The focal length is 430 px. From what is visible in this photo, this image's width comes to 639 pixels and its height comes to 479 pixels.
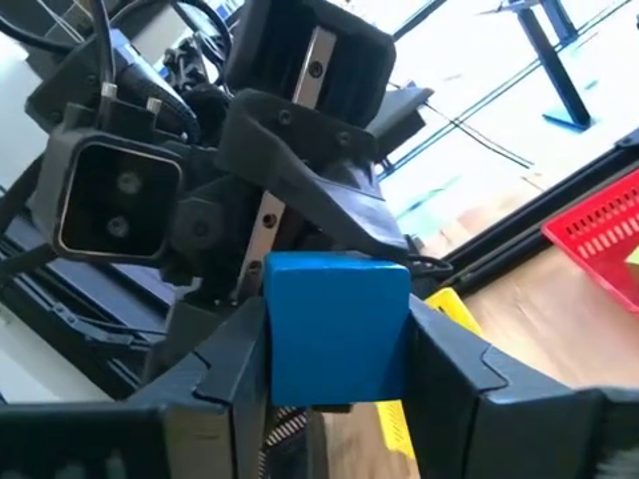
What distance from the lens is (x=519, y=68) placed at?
10.463ft

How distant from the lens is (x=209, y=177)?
0.611 ft

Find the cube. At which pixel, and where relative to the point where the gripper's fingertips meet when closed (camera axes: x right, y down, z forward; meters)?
(336, 326), offset (0.001, 0.000, -0.017)

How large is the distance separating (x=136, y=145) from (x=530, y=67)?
11.723 feet

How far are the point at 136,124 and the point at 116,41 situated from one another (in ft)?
0.16

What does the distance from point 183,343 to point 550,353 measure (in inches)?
14.01

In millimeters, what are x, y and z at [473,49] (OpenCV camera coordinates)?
(1094, -1360, 3161)

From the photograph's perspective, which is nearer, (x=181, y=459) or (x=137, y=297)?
(x=181, y=459)

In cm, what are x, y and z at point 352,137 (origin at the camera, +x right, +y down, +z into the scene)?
(1.2, -3.9, 16.5)

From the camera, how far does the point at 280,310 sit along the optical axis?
3.61 inches

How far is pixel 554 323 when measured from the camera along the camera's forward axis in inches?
16.65

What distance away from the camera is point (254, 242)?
0.572 feet

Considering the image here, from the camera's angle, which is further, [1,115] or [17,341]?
[1,115]

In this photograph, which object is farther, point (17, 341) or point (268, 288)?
point (17, 341)

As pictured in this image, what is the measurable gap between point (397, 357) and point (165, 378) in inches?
1.90

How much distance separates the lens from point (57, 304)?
53.2cm

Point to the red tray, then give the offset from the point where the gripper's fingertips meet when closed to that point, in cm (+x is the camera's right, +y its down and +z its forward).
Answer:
[599,233], offset (27.4, -2.5, 33.6)

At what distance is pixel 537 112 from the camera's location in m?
2.77

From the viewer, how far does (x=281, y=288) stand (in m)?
0.09
